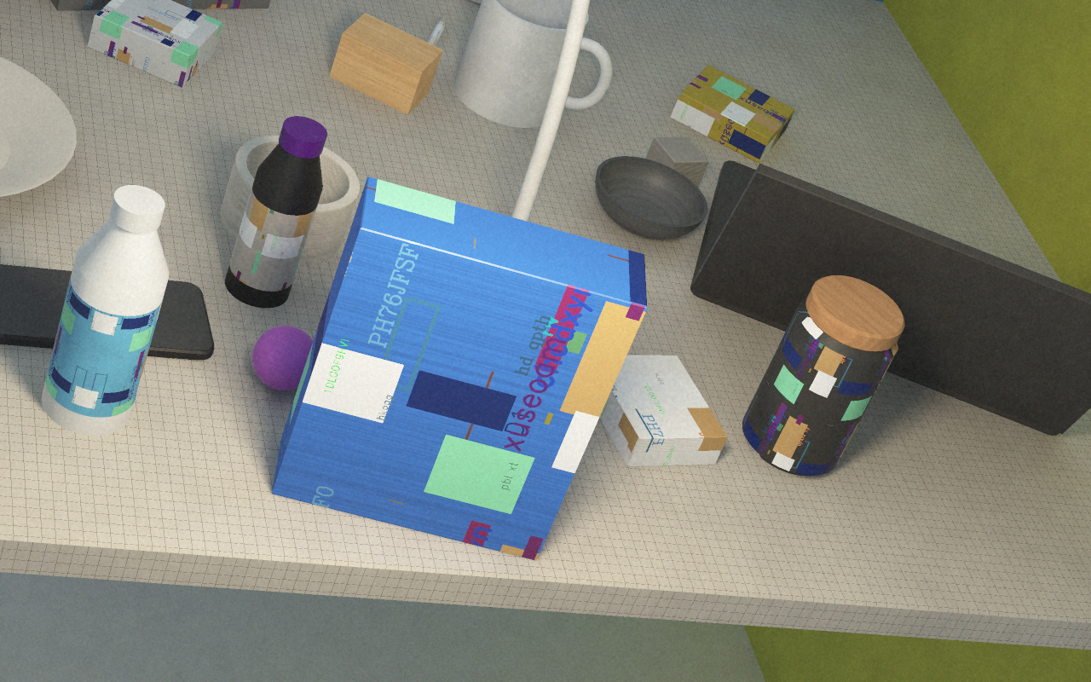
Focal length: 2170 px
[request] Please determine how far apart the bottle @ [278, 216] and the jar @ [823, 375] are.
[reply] 0.39 metres
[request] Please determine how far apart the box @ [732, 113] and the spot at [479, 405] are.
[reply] 0.66 metres
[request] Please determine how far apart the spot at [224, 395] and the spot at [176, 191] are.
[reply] 0.23 metres
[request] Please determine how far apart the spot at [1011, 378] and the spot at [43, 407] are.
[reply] 0.73 metres
